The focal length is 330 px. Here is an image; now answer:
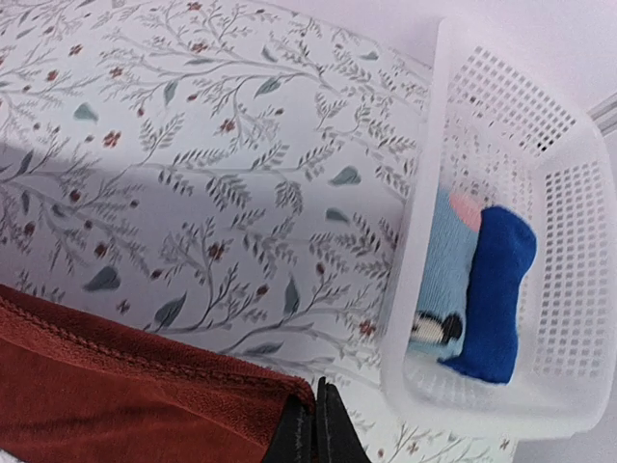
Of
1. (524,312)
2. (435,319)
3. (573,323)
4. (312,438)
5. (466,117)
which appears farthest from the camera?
(466,117)

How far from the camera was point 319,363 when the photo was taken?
0.811ft

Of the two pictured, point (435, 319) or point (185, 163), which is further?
point (185, 163)

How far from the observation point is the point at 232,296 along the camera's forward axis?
245 mm

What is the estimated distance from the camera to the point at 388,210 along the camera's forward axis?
296mm

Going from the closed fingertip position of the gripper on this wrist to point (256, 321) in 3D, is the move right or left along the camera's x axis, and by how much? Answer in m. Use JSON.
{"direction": "left", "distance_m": 0.042}

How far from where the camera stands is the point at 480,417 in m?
0.159

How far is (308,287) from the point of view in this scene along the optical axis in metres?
0.261

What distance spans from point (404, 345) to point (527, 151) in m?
0.341

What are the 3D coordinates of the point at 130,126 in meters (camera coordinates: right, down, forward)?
(-0.162, -0.093, 0.257)

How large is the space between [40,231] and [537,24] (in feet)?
1.731

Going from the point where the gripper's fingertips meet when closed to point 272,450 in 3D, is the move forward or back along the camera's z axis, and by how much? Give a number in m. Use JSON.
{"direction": "back", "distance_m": 0.034}

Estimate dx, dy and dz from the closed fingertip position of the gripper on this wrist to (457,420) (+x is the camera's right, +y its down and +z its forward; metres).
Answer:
(0.084, 0.058, 0.062)

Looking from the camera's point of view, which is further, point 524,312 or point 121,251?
point 524,312

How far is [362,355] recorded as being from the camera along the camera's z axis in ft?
0.842

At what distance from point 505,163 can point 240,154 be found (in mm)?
313

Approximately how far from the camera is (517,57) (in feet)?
0.865

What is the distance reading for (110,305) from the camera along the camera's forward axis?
21.8cm

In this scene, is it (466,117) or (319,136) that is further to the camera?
(466,117)

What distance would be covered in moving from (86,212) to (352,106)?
269 mm

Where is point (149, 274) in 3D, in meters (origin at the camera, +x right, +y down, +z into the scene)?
(-0.124, 0.035, 0.233)

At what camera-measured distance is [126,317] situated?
0.220m

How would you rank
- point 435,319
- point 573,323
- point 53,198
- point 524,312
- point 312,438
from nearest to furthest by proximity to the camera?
point 312,438, point 435,319, point 53,198, point 573,323, point 524,312

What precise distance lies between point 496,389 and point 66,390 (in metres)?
0.339

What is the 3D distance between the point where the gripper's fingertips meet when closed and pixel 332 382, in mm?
169

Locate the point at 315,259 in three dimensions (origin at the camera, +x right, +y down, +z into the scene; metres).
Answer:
(0.005, 0.025, 0.268)

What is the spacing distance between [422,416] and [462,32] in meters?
0.324
